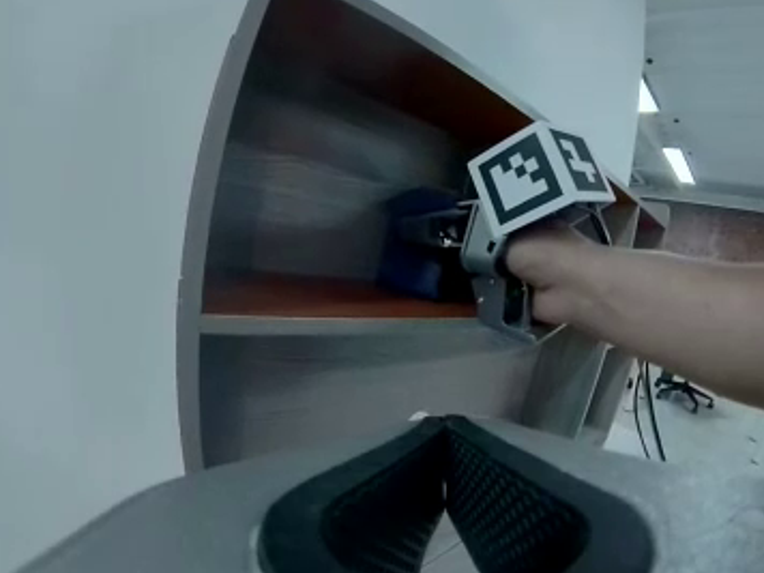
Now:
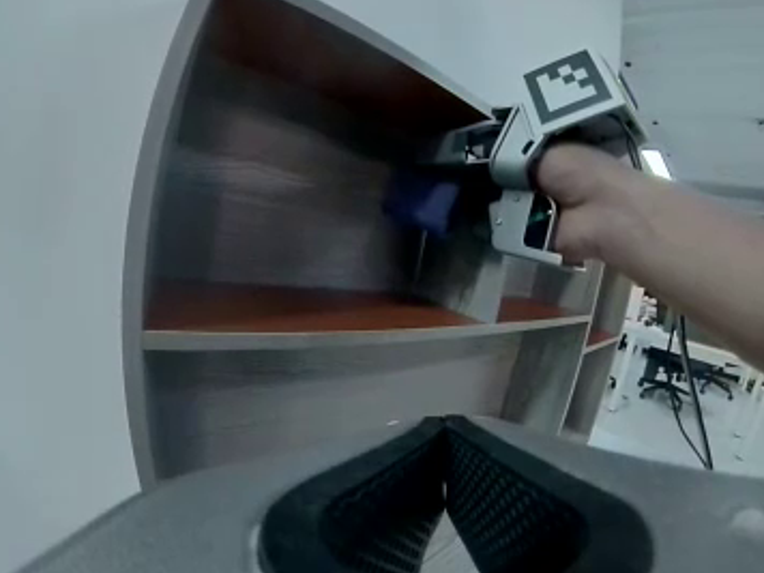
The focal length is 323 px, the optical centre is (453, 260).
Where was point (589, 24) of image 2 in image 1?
[613, 22]
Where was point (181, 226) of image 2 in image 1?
[226, 216]
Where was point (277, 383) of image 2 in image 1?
[314, 370]
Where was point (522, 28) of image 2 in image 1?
[550, 27]
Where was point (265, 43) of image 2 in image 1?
[313, 41]
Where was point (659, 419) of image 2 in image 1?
[674, 420]
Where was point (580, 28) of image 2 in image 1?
[605, 27]
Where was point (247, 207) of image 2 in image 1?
[291, 199]
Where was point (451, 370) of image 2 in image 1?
[478, 362]
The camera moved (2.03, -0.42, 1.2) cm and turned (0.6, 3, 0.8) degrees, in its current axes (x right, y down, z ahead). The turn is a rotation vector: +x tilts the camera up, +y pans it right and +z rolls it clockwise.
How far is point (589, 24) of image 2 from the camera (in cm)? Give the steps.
Same point in image 1: (613, 22)
Lens distortion: too large to triangulate
Depth ≈ 71.9 cm
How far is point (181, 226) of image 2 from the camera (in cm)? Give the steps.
Same point in image 1: (226, 216)
Lens distortion: too large to triangulate
Depth ≈ 23.9 cm
